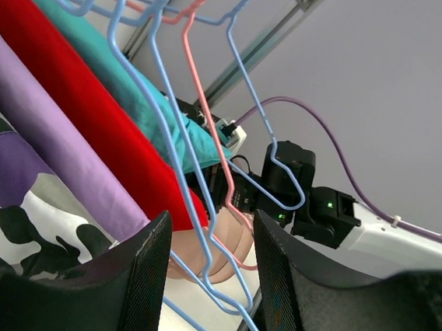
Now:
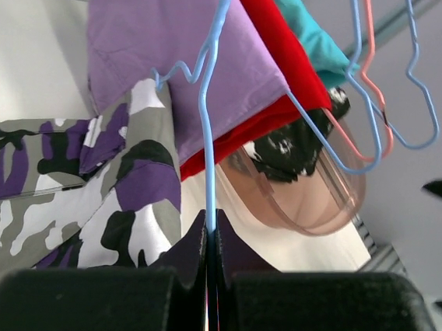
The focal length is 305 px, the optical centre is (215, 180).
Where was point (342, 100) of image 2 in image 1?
hidden
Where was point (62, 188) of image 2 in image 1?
out of view
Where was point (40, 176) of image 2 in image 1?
out of view
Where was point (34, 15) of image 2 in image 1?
out of view
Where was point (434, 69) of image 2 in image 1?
[291, 90]
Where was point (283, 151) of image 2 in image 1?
hidden
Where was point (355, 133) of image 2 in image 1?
hidden
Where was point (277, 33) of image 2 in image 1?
[140, 160]
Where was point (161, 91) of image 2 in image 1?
hidden
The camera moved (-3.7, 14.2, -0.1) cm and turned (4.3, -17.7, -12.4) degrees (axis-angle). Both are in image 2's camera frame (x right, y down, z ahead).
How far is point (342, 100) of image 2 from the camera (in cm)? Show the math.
Same point in image 1: hidden, so can't triangulate
Depth by eye ≈ 64.2 cm
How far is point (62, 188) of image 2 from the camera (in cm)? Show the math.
Same point in image 1: out of view, so can't triangulate
Depth by eye ≈ 34.2 cm
